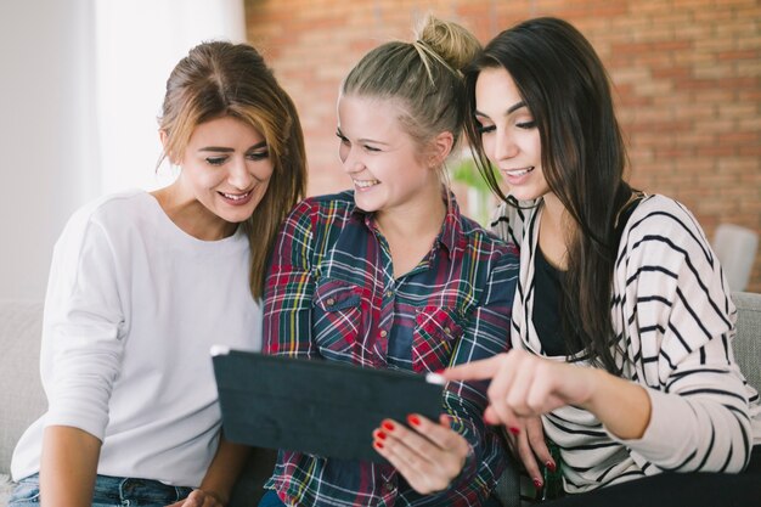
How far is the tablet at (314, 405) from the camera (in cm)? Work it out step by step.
Edge pixels: (215, 381), (444, 411)
Physical size ≈ 29.3 cm
Apparent size = √((444 - 215)² + (411 - 381)²) = 231 px
Focal length ≈ 850 px
Depth = focal length · physical size / apparent size = 850 · 29.3 / 231 = 107.8 cm
